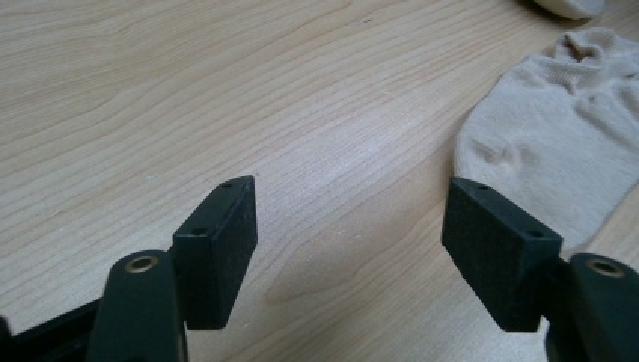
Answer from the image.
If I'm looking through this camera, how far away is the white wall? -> No white wall visible
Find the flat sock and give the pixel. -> (552, 144)
